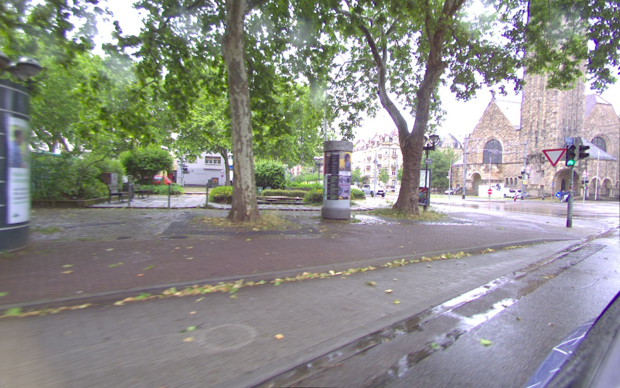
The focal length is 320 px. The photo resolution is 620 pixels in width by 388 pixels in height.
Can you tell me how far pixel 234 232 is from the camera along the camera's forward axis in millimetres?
8301

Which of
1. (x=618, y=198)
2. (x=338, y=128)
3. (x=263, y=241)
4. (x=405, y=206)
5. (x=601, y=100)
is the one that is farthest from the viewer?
(x=601, y=100)

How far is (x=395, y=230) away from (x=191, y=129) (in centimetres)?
4509

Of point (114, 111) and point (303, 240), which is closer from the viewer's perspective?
point (303, 240)

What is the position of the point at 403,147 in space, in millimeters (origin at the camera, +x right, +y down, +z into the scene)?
(4239, -1779, 13852)

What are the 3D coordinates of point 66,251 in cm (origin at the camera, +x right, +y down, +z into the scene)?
(-429, 105, 575)

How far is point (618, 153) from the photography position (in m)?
63.4

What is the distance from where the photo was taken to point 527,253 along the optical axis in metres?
7.30

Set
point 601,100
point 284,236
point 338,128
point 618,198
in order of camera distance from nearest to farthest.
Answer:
1. point 284,236
2. point 338,128
3. point 618,198
4. point 601,100

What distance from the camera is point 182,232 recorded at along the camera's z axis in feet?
26.1

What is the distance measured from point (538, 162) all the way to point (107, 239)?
7167 cm

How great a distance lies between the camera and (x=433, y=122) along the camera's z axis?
22602 mm

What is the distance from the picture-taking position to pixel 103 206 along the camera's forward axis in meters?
13.0

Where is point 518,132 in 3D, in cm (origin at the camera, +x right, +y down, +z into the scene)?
(4258, -1113, 6418)

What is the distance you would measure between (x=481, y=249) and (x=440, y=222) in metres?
5.03

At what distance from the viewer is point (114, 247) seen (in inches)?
243

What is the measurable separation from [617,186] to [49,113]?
3148 inches

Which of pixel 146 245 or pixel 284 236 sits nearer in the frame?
pixel 146 245

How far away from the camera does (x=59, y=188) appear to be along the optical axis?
1298 cm

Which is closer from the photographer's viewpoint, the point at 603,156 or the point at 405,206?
the point at 405,206

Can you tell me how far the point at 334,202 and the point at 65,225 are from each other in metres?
8.01

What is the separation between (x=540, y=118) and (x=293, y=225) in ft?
226

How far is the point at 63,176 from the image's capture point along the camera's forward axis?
14.5 meters
